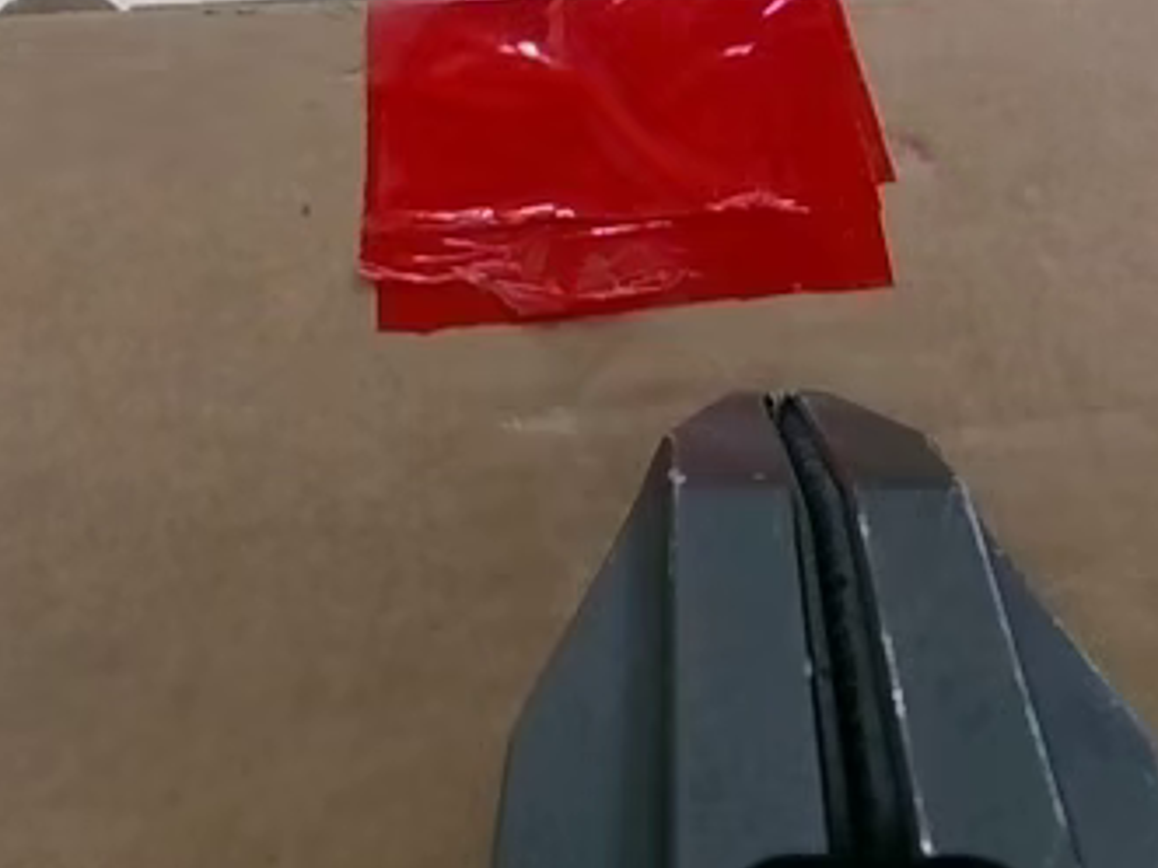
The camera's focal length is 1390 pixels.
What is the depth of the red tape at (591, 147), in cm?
12.6
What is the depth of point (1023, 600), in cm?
6.8
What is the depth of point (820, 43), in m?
0.13
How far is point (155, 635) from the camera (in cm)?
9.6
